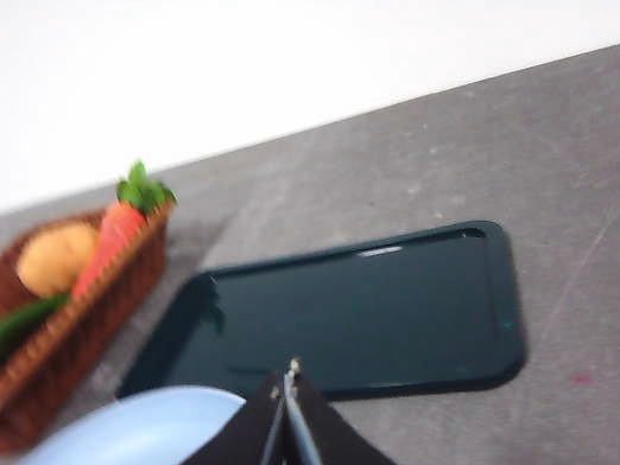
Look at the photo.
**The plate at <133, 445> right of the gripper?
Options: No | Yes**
No

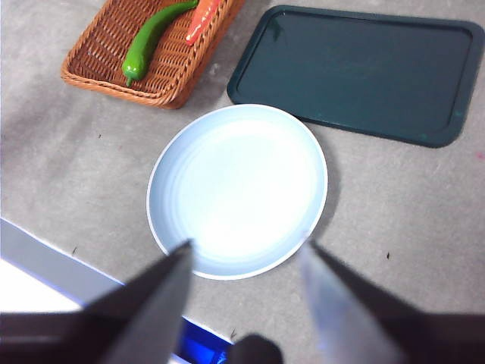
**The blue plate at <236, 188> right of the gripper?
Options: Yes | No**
No

